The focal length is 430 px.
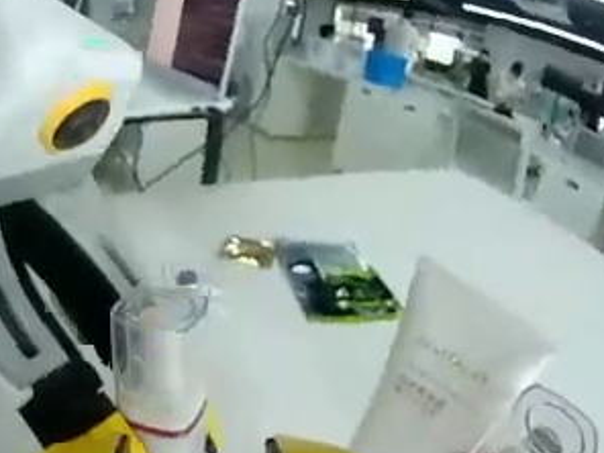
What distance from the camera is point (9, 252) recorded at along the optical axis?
12.1cm

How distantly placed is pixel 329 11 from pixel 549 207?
3824 mm

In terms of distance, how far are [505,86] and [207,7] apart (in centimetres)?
499.8

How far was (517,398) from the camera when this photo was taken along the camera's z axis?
0.133 m

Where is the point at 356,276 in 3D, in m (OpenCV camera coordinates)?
(0.065, 0.058, 0.510)

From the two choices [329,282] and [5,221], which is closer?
[5,221]

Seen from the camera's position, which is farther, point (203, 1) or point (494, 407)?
point (203, 1)

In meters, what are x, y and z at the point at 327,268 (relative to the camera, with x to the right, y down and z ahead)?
(0.031, 0.049, 0.513)

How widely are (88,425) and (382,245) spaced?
1.737ft

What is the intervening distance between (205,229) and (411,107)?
7.483 feet

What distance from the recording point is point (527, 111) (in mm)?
4495

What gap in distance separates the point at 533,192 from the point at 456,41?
11.055 ft

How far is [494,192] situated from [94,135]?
1.102 meters

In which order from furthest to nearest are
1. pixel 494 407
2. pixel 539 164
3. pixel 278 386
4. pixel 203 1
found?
pixel 539 164 → pixel 203 1 → pixel 278 386 → pixel 494 407

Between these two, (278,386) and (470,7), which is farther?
(470,7)

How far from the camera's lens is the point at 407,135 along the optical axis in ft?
8.499

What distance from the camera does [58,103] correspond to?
10.4 centimetres

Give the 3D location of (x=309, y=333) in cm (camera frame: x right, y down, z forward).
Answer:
(0.9, 10.0, 40.2)

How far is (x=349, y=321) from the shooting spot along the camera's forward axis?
43.1 cm

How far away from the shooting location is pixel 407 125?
2.589m

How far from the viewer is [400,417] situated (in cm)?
16.1

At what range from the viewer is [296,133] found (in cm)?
375.4

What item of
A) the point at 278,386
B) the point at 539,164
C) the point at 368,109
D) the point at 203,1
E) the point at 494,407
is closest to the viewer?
the point at 494,407
